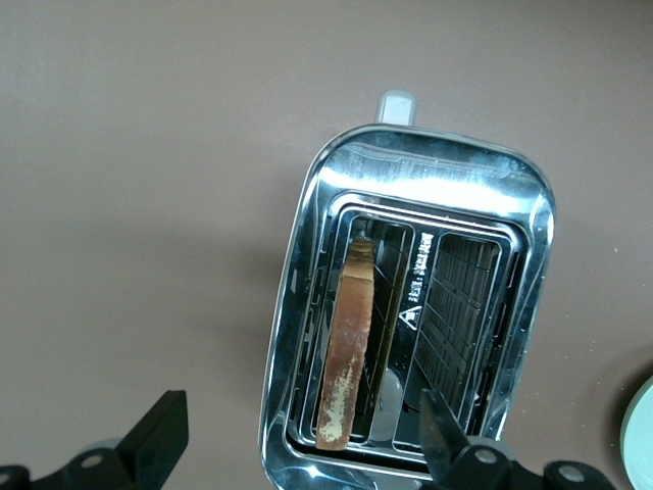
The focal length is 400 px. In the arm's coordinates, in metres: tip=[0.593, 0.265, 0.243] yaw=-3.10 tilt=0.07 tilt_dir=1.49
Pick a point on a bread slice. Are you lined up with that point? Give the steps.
Bread slice: at (347, 337)
Going straight down, the gripper lands at: (313, 336)
Gap right in the picture ≈ 0.020 m
Gap up in the picture ≈ 0.014 m
Picture right, in the arm's axes = (cos(yaw), sin(yaw)) = (cos(-3.10), sin(-3.10)) = (-0.999, -0.042)
Picture up, in the arm's axes = (-sin(yaw), cos(yaw)) = (0.042, -0.999)
Move = gap right · picture right + gap up · picture up = 0.020 · (-0.999, -0.042) + 0.014 · (0.042, -0.999) = (-0.019, -0.015) m
Target = tip + move = (0.593, 0.265) + (-0.019, -0.015) = (0.574, 0.250) m
Length of the move = √((-0.019)² + (-0.015)²) = 0.024 m
Lined up (within 0.02 m)? 0.024 ≥ 0.02, so no
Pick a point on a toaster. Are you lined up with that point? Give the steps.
Toaster: at (531, 204)
Going straight down, the gripper lands at: (313, 336)
Gap right in the picture ≈ 0.127 m
Gap up in the picture ≈ 0.075 m
Picture right, in the arm's axes = (cos(yaw), sin(yaw)) = (cos(-3.10), sin(-3.10)) = (-0.999, -0.042)
Picture up, in the arm's axes = (-sin(yaw), cos(yaw)) = (0.042, -0.999)
Move = gap right · picture right + gap up · picture up = 0.127 · (-0.999, -0.042) + 0.075 · (0.042, -0.999) = (-0.124, -0.080) m
Target = tip + move = (0.593, 0.265) + (-0.124, -0.080) = (0.469, 0.185) m
Length of the move = √((-0.124)² + (-0.080)²) = 0.148 m
Lined up (within 0.02 m)? 0.148 ≥ 0.02, so no
